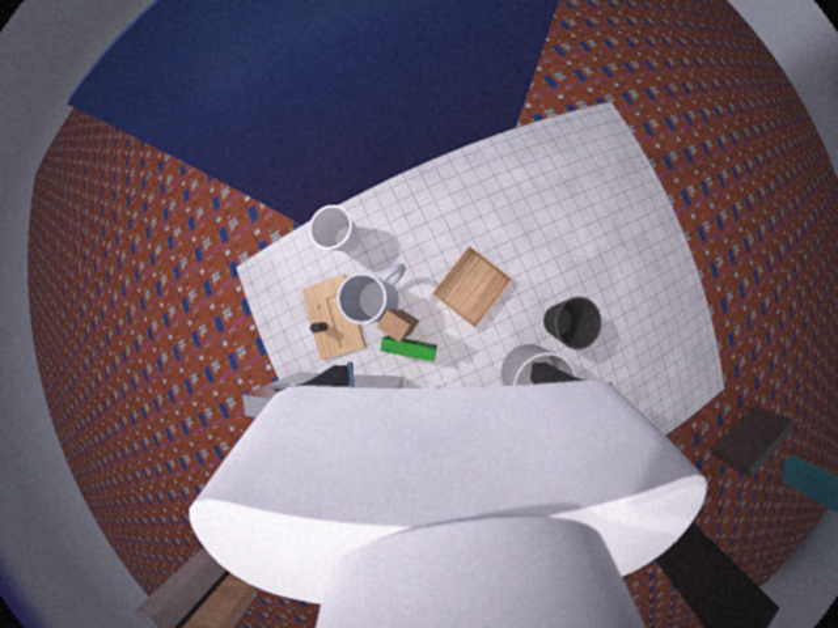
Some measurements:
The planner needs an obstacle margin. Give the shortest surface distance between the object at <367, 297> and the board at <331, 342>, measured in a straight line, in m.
0.009
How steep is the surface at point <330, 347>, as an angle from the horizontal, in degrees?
1
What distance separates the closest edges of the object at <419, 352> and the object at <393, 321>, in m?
0.009
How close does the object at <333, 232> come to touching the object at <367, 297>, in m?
0.051
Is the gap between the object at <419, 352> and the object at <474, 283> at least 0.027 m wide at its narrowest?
yes
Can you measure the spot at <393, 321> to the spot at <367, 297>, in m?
0.139
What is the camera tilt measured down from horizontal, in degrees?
84
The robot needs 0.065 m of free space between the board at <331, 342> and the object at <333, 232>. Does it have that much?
no
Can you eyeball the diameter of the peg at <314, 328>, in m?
0.016
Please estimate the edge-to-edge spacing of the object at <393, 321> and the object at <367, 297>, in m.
0.007
